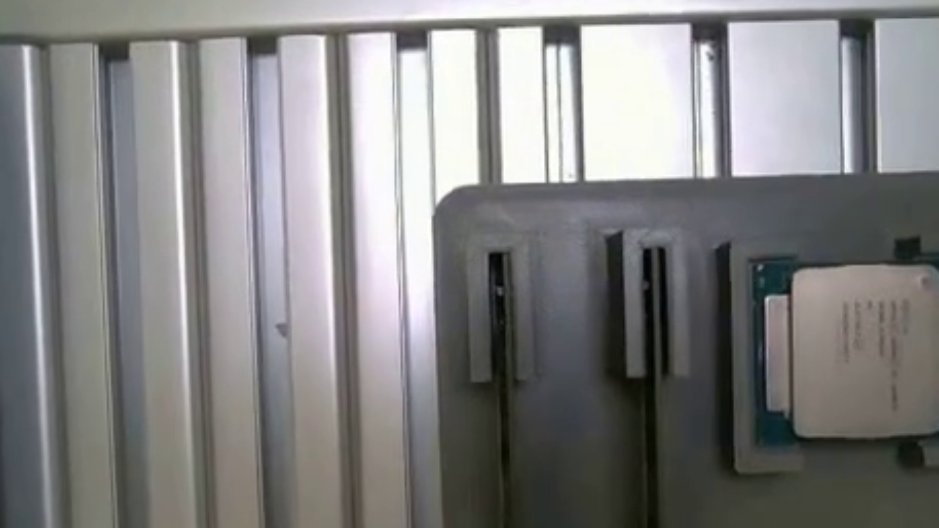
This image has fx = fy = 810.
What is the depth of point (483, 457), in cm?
21.1
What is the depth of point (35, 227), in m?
0.219
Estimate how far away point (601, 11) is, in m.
0.216
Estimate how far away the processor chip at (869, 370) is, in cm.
19.8
